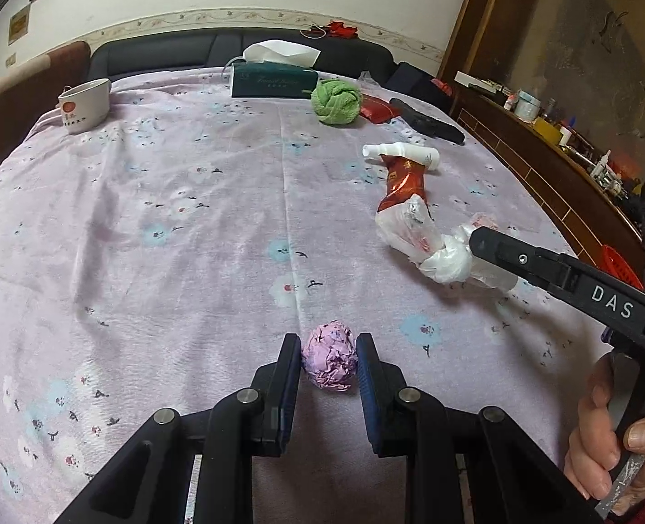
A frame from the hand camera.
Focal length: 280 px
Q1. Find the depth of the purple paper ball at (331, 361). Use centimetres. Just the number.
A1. 10.9

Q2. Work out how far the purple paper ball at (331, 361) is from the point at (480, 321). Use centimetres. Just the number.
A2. 12.9

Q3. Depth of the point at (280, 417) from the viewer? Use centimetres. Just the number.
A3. 7.0

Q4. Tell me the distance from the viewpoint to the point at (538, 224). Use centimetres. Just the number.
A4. 31.5

